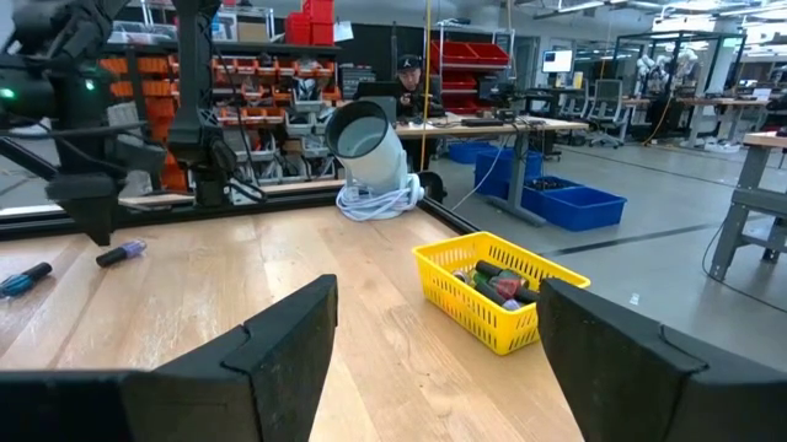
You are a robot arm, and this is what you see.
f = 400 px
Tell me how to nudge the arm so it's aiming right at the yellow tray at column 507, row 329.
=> right 8.5 cm, down 15.1 cm
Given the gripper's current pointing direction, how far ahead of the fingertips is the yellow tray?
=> about 19.3 cm
